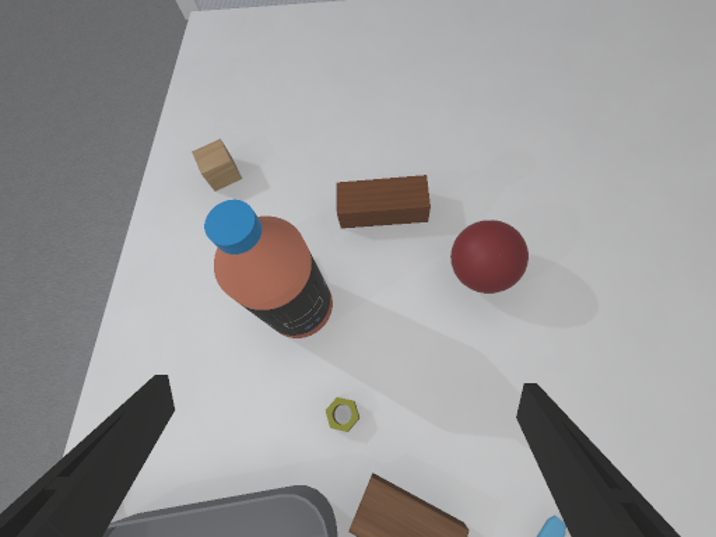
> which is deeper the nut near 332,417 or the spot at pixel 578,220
the spot at pixel 578,220
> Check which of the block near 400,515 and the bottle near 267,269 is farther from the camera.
the block
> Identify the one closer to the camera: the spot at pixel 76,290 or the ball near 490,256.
the ball near 490,256
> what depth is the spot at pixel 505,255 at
~12.2 in
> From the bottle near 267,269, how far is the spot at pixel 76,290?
~63.4 in
